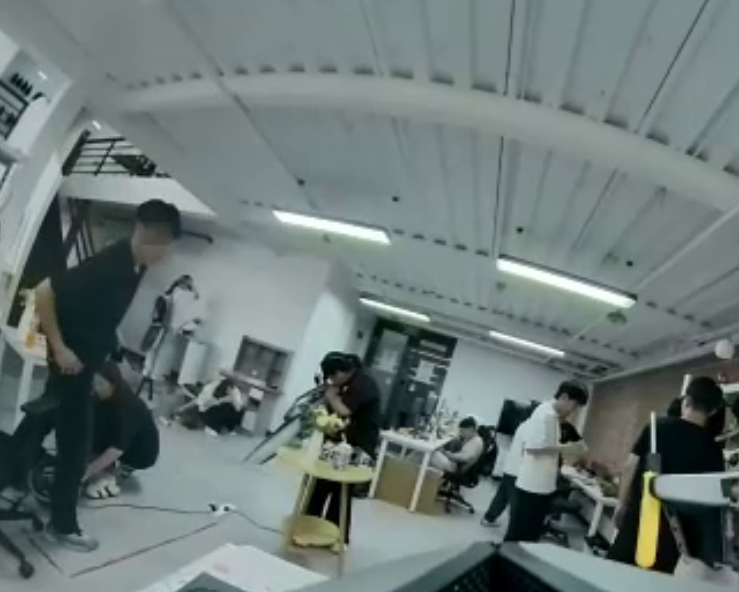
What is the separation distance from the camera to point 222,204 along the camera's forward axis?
4.58 metres

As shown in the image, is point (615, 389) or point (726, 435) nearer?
point (726, 435)

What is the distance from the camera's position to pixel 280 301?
16.314 ft

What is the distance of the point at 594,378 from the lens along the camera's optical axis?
422.4cm

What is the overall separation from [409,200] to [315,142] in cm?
93.6

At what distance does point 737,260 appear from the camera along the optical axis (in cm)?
167.5

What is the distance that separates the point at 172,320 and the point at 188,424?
5.087ft

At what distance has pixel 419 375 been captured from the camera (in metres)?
4.76

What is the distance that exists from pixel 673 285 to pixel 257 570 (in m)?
3.54

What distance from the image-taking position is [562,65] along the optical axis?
1.41 metres

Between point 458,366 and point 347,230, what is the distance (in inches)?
99.63

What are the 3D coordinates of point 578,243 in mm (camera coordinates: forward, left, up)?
(2645, -1725, 514)

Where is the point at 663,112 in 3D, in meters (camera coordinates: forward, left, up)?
(1.271, -1.327, 1.003)

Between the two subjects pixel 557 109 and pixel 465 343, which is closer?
pixel 557 109

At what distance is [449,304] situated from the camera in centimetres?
487.8

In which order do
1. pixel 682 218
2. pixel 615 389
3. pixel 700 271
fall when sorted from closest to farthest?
pixel 682 218
pixel 700 271
pixel 615 389

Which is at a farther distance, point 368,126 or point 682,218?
point 368,126

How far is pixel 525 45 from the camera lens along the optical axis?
142.5cm

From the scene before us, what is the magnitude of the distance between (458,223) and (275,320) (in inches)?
111.57

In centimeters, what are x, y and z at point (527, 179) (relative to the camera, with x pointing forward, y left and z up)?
(227.3, -104.4, 85.8)

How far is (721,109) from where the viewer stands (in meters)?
1.04

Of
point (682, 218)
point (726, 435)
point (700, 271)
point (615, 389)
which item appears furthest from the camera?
point (615, 389)

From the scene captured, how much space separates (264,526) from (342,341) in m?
3.22
